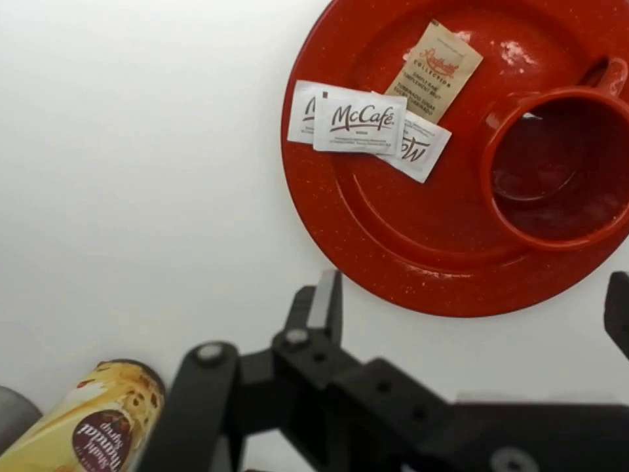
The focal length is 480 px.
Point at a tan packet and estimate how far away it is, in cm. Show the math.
Position in the image: (443, 61)
Opposite edges: (407, 109), (458, 38)
Size in the image = √((458 − 407)² + (109 − 38)²) = 87 px
Actual size ≈ 5.7 cm
Depth = focal length × actual size / size in the image = 480 × 5.7 / 87 = 31.4 cm
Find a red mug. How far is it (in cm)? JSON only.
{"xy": [562, 141], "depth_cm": 34.2}
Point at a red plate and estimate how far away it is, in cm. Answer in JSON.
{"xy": [408, 233], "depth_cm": 37.5}
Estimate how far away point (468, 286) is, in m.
0.379
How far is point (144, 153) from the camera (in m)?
0.367
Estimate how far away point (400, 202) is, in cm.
36.6
